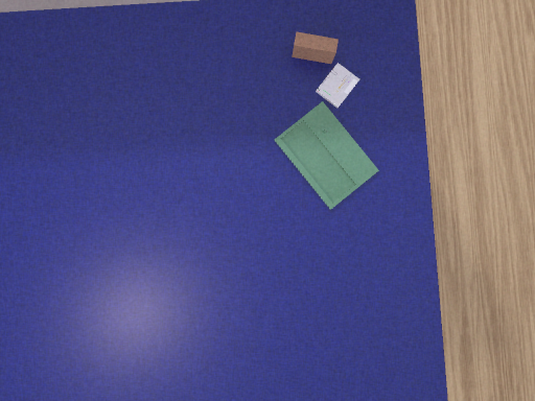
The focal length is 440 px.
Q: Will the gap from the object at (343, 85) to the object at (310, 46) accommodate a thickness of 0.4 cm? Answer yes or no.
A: yes
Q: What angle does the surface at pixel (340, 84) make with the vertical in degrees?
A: 90
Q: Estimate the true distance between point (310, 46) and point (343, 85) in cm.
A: 9.0
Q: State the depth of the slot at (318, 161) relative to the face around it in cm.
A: 0.5
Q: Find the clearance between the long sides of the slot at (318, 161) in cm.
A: 5.1
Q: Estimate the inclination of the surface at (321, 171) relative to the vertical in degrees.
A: 90
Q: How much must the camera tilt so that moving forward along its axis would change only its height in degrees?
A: 3
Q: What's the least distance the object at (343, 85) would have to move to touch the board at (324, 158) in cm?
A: 0.8
